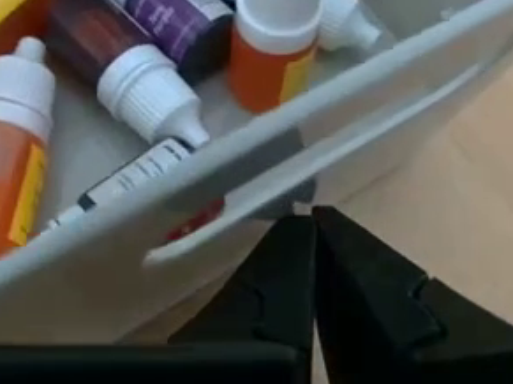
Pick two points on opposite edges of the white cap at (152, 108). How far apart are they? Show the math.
True span ≈ 1.7 cm
Edges: (134, 128), (182, 79)
Apparent span = √((182 − 134)² + (128 − 79)²) = 69 px
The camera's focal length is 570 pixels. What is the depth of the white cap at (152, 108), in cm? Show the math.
Depth = focal length × true span ÷ apparent span = 570 × 1.7 ÷ 69 = 14.0 cm
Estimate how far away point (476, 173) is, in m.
0.144
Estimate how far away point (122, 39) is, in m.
0.147
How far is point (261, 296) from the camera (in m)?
0.069
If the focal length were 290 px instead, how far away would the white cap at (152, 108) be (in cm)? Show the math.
Depth = focal length × true span ÷ apparent span = 290 × 1.7 ÷ 69 = 7.1 cm
